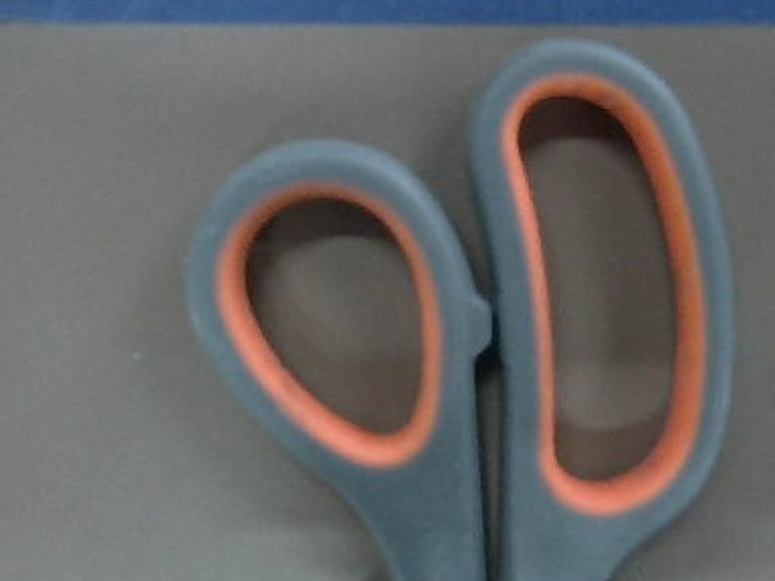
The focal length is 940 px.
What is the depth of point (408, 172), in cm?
14.0
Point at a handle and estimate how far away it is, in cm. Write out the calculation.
Location: (574, 527)
Opposite edges: (505, 391), (729, 379)
Size in the image = sqrt((729 - 505)^2 + (391 - 379)^2) = 224 px
True size ≈ 3.5 cm
Depth = focal length * true size / size in the image = 940 * 3.5 / 224 = 14.7 cm
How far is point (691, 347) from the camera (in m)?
0.14
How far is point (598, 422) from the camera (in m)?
0.15
